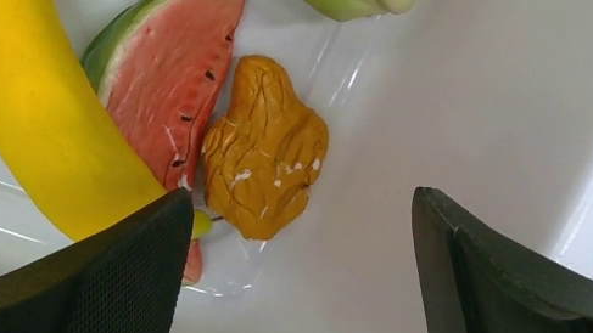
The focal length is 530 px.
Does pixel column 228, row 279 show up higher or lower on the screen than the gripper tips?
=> lower
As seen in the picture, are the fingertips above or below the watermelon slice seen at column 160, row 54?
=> below
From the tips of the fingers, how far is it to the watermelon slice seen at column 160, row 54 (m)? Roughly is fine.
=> approx. 0.10 meters
